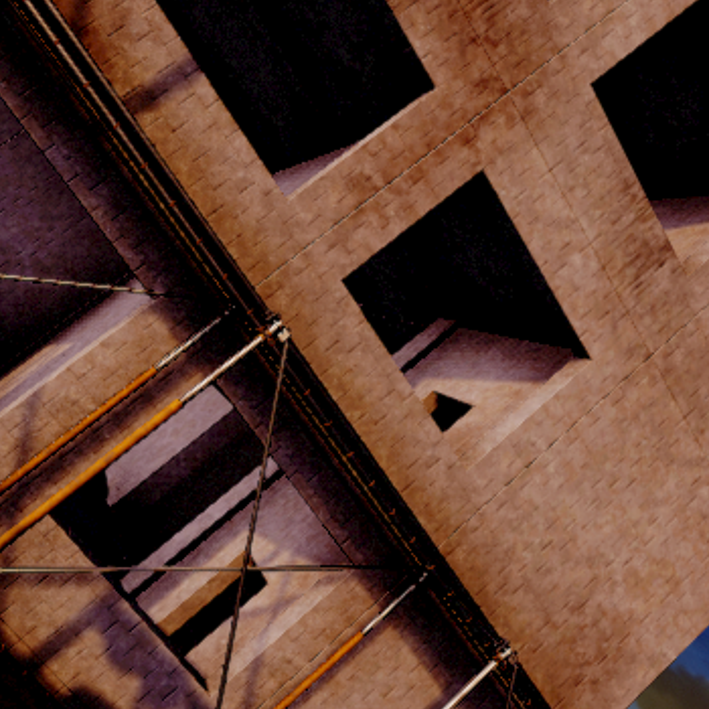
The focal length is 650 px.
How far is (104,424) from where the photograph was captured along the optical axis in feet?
21.2

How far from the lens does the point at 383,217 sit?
745 centimetres

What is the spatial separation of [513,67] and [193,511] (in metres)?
11.8

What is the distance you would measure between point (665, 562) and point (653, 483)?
1198 mm

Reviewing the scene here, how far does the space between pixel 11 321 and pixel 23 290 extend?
71 cm

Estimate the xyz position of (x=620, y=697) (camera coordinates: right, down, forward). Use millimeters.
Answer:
(3550, 4728, 10080)

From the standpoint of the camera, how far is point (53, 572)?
20.7 ft

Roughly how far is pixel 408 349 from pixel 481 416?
3054mm

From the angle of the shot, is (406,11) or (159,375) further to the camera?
(406,11)

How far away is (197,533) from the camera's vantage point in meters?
11.2

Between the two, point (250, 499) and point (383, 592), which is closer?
point (383, 592)

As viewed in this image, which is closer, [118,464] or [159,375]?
[159,375]

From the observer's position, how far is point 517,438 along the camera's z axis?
868 centimetres

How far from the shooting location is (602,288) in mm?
8887

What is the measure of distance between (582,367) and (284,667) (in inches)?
206

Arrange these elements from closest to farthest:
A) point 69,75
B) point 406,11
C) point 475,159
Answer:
point 69,75 < point 406,11 < point 475,159

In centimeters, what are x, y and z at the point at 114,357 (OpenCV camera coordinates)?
(-250, 3, 640)

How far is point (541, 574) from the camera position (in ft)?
30.1

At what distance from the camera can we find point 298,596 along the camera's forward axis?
28.7ft

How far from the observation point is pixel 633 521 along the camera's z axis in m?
9.69

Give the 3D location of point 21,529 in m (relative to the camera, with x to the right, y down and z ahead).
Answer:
(-2.53, 1.33, 4.63)

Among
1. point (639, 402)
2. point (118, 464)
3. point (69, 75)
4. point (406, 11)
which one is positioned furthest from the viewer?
point (118, 464)

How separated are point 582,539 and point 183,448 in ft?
29.0
